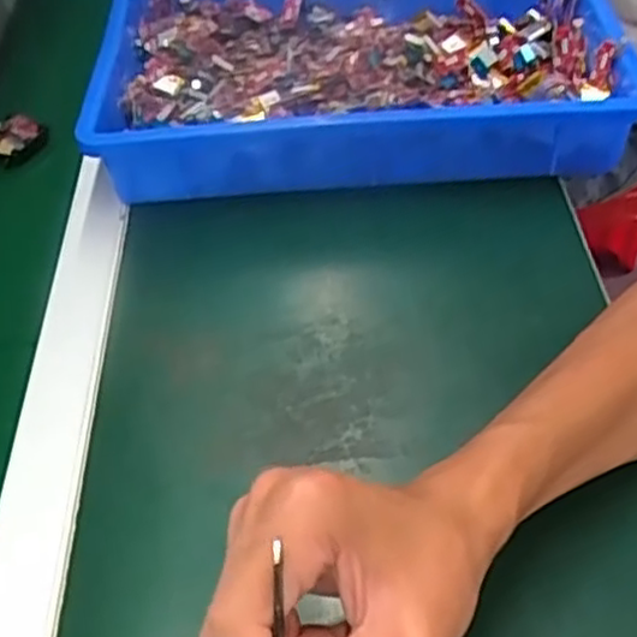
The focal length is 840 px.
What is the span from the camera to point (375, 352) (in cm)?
48.1

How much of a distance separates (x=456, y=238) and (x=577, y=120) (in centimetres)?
10.6

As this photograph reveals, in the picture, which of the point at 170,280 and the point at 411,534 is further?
the point at 170,280

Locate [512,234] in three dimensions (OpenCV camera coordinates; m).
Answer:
(0.125, -0.054, 0.542)

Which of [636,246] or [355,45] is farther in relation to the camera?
[636,246]

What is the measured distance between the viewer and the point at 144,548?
1.322 ft

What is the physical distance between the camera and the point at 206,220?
1.894 ft

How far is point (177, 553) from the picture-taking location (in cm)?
40.5

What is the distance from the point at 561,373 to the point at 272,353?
0.172 meters

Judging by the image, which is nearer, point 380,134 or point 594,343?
point 594,343

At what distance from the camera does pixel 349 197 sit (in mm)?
573

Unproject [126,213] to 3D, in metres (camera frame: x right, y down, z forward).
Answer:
(-0.133, -0.073, 0.581)

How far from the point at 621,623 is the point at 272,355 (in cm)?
23.0

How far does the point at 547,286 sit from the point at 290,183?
18.3cm

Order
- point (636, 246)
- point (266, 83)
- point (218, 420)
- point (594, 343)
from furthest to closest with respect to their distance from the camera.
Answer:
point (636, 246)
point (266, 83)
point (218, 420)
point (594, 343)

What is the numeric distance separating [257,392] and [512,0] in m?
0.424

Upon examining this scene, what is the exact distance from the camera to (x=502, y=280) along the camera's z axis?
20.25 inches

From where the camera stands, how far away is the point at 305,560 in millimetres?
263

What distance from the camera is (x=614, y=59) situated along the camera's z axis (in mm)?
567

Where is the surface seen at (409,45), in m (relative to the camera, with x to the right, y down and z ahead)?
(0.069, -0.207, 0.638)

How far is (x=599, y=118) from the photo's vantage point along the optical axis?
1.765ft

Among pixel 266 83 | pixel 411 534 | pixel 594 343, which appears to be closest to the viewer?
pixel 411 534

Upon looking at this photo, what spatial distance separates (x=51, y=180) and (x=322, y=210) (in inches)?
9.29
